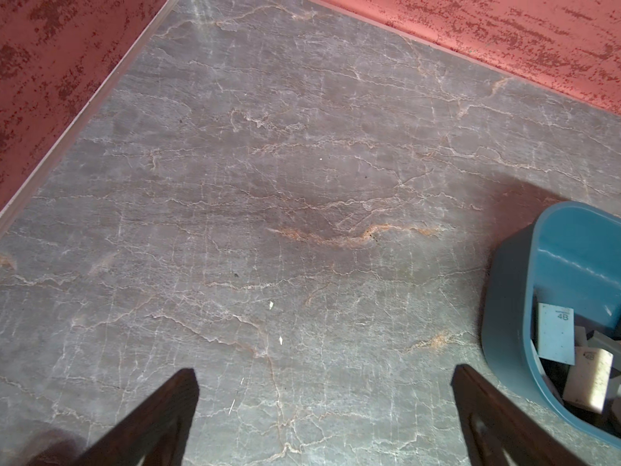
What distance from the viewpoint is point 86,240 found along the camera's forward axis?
242 mm

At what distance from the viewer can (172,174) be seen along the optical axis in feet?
0.87

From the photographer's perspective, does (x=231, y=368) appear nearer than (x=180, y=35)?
Yes

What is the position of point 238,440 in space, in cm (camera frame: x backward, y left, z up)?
(-20.4, 5.4, -14.9)

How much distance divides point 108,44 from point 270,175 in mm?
279

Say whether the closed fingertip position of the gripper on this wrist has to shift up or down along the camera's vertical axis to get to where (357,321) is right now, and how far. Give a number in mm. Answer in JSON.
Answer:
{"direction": "down", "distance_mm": 25}

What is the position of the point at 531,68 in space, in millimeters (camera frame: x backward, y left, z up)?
(-352, -314, 218)

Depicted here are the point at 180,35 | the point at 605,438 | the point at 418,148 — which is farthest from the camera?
the point at 180,35

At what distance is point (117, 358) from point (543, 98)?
55.0 cm

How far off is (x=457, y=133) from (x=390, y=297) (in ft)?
0.68

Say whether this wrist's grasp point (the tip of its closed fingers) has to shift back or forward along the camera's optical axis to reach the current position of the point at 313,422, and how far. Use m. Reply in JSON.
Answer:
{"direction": "forward", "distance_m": 0.115}

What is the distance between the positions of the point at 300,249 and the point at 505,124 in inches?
11.83

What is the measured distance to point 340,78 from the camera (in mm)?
319

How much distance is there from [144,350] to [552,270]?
1.276 feet

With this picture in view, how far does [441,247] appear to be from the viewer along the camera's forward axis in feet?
0.86

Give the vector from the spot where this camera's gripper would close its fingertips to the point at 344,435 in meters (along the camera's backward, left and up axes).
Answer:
(-0.113, -0.023, -0.102)

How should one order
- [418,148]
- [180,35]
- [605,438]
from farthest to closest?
[180,35]
[418,148]
[605,438]

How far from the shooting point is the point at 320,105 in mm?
304

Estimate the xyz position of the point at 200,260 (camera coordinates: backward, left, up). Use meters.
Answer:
(-0.243, 0.099, -0.023)

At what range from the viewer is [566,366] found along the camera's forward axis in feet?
0.70

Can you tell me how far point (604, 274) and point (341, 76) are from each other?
0.35 m

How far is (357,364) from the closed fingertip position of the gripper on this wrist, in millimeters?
146

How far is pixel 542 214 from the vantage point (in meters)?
0.20

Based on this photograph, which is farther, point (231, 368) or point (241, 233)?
point (241, 233)

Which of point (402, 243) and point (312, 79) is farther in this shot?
point (312, 79)

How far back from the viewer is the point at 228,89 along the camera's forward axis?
302mm

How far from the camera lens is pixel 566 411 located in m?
0.16
